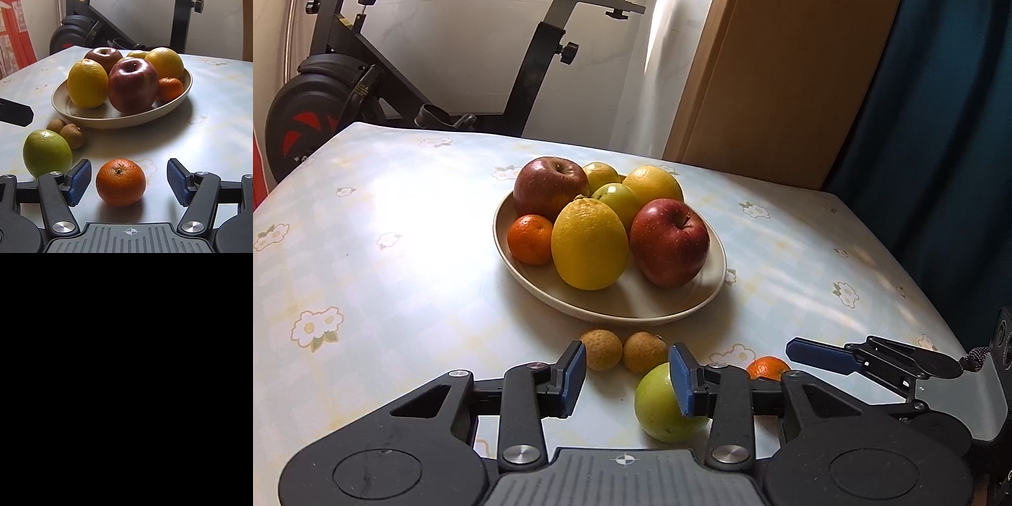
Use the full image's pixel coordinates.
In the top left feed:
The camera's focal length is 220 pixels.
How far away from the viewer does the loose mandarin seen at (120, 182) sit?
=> Approximately 14.7 centimeters.
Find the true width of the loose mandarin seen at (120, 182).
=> My estimate is 3.7 centimeters.
